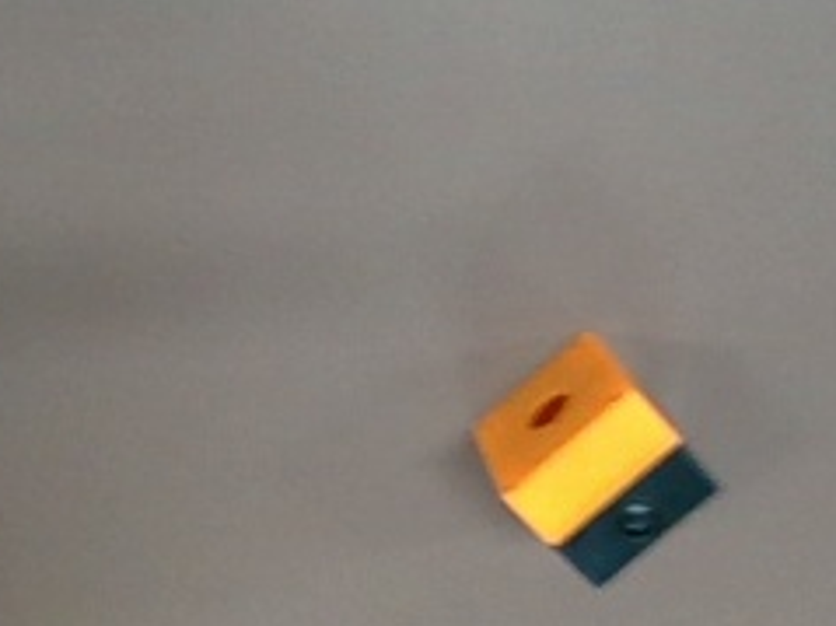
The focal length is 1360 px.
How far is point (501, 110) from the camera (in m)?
0.591
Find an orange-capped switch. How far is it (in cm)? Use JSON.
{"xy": [592, 470], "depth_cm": 57.2}
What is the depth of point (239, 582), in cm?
65.5
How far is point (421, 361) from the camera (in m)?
0.627
